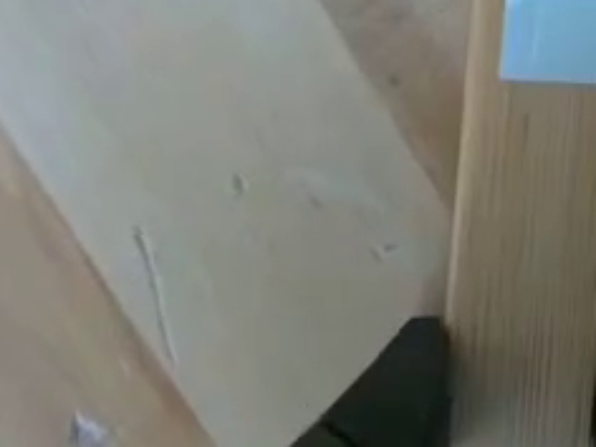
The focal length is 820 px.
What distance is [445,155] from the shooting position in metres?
0.097

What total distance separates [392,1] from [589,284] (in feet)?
0.131

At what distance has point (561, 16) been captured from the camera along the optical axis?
0.279 ft

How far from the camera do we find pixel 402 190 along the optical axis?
0.324ft

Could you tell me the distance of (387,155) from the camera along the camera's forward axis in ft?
0.326

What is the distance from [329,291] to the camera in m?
0.100

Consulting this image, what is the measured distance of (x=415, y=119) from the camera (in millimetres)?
98

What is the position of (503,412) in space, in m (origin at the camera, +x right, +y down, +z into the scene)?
(0.023, 0.021, 0.090)

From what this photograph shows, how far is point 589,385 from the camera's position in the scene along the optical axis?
3.46 inches

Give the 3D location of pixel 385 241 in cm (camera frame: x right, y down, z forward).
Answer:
(1.1, 0.2, 9.9)

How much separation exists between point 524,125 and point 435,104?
13mm

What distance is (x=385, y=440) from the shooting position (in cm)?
7.2

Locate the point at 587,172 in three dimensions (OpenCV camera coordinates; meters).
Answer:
(0.031, -0.005, 0.085)

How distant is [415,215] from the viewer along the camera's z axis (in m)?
0.098

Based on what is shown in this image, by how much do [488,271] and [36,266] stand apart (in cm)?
5.3
